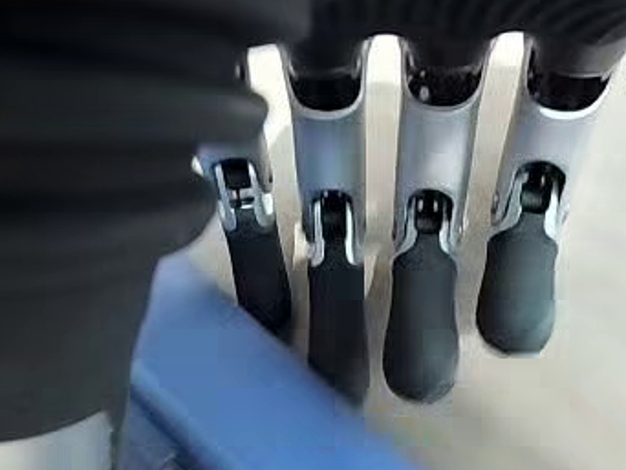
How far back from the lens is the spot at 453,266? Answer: about 14.2 centimetres
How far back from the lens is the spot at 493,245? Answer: about 13.5 centimetres
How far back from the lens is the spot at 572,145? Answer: about 12.4 centimetres
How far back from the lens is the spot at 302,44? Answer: about 11.6 centimetres
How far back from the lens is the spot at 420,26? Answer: about 9.3 centimetres
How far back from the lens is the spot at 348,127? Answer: about 13.5 centimetres
